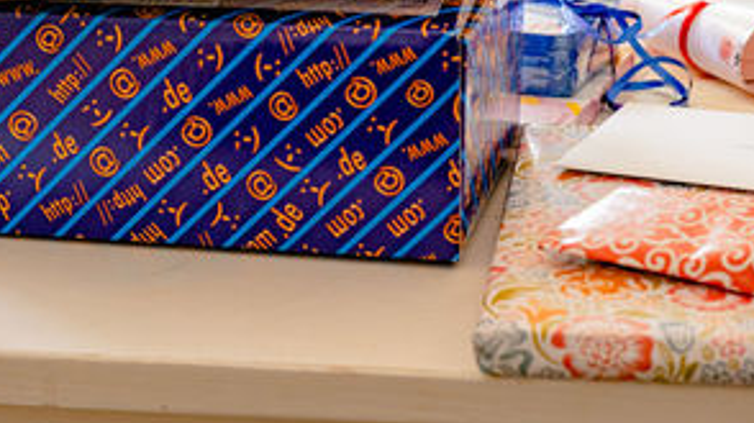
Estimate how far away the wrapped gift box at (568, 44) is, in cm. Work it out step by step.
Edges: (555, 3), (555, 97)
Real size ≈ 5.8 cm
Apparent size = 97 - 3 = 94 px
Focal length ≈ 2890 px
Distance from the camera = focal length × real size / apparent size = 2890 × 5.8 / 94 = 178.3 cm
